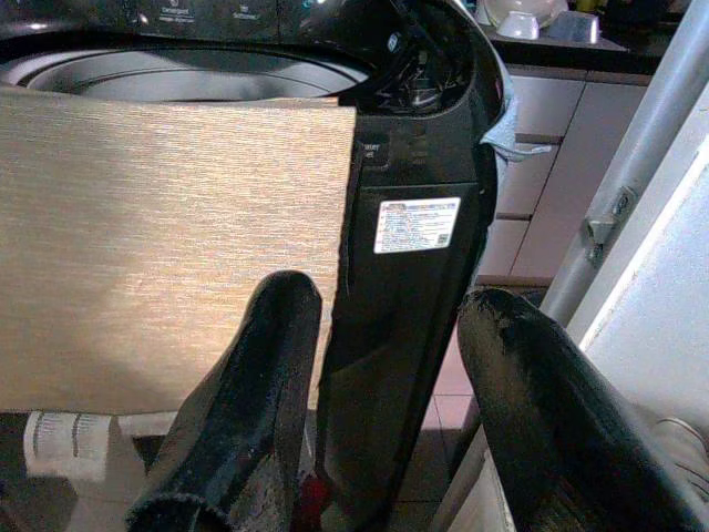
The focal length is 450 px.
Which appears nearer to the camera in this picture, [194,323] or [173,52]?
[194,323]

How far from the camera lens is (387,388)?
47.5 centimetres

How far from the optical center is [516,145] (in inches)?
13.70

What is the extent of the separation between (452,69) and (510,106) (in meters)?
0.054

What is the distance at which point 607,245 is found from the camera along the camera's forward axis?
0.301 meters

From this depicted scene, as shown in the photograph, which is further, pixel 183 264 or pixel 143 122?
pixel 183 264

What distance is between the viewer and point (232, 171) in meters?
0.281

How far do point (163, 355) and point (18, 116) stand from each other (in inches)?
7.78

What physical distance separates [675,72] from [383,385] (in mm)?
356

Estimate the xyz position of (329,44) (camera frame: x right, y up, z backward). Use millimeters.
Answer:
(-35, 304, -630)

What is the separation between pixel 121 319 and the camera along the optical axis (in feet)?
1.120

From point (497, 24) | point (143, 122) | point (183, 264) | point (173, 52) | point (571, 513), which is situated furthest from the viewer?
point (497, 24)

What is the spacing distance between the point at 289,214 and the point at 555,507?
0.861ft

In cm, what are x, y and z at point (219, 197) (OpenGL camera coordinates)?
(-8.7, 4.0, -29.0)

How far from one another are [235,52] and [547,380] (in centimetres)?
72.3

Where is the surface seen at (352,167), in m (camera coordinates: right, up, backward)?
(-0.001, 0.061, -0.296)

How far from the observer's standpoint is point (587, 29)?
940 millimetres

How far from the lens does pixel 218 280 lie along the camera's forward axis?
32.9 centimetres

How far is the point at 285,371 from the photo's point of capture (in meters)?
0.069

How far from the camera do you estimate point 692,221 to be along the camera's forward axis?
10.27 inches

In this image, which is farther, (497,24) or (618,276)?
(497,24)

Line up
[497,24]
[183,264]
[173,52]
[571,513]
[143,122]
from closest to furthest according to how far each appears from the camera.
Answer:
1. [571,513]
2. [143,122]
3. [183,264]
4. [173,52]
5. [497,24]

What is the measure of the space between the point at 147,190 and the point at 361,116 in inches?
5.60
